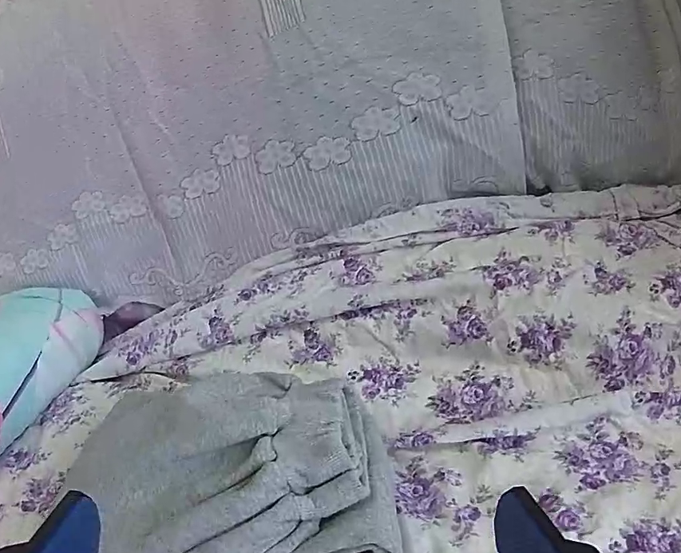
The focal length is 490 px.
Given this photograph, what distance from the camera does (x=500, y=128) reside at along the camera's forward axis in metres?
0.52

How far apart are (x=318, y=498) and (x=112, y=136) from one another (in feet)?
1.75

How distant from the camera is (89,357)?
1.960 feet

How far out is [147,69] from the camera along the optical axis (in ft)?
1.84

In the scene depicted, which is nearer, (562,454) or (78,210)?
(562,454)

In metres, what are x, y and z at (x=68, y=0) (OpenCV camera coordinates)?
(-0.362, -0.407, 0.531)

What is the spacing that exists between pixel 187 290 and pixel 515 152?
0.45 m

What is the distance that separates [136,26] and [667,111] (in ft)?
2.26

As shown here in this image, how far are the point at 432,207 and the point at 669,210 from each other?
0.998 ft

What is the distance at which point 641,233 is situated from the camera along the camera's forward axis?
472mm

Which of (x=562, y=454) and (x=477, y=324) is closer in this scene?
(x=562, y=454)

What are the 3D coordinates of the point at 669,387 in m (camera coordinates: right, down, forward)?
(0.298, 0.085, 0.361)

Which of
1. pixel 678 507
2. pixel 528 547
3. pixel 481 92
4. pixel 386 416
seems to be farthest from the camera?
pixel 481 92

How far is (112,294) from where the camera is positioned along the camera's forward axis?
0.65 metres

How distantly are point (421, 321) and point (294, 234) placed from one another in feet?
0.64

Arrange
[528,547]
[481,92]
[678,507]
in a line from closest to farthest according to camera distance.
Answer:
[528,547] < [678,507] < [481,92]

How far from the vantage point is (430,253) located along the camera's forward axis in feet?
1.68

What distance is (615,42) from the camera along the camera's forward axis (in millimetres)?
484

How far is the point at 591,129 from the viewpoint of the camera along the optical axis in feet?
1.69

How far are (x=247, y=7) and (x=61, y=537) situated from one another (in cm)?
59.3

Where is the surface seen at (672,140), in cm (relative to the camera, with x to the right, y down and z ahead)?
(43.6, -19.8, 52.2)

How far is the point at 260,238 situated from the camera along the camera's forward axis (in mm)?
592

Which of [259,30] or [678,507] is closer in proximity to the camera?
[678,507]
